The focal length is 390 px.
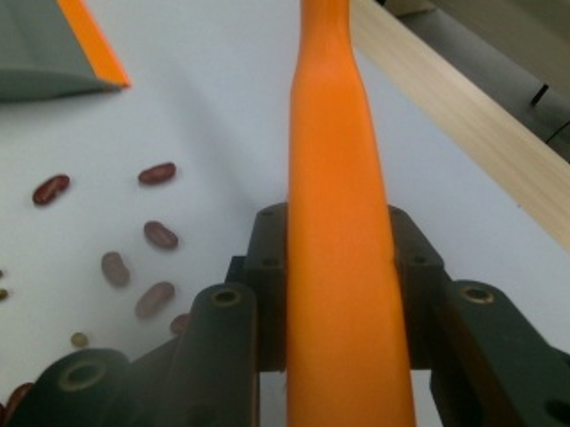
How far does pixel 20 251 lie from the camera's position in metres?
0.153

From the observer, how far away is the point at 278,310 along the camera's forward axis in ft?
0.254

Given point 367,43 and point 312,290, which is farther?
point 367,43

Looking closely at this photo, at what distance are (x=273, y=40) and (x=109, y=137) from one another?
5.31 inches

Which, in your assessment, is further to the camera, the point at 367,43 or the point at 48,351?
the point at 367,43

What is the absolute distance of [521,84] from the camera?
1543 mm

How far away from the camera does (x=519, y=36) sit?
1.119 meters

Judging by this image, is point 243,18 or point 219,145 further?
point 243,18

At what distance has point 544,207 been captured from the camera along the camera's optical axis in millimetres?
241

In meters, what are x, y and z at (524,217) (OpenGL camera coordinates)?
(0.130, -0.002, -0.205)

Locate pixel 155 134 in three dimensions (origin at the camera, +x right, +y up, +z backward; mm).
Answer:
(-66, 41, -199)

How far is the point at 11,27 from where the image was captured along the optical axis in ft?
0.731

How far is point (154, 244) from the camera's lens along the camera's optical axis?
164 millimetres

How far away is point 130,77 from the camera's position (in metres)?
0.221

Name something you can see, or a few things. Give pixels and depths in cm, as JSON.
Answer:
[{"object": "handle", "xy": [337, 221], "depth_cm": 8.1}]

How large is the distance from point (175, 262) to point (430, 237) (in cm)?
12.0

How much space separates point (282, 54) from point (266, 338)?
0.224m
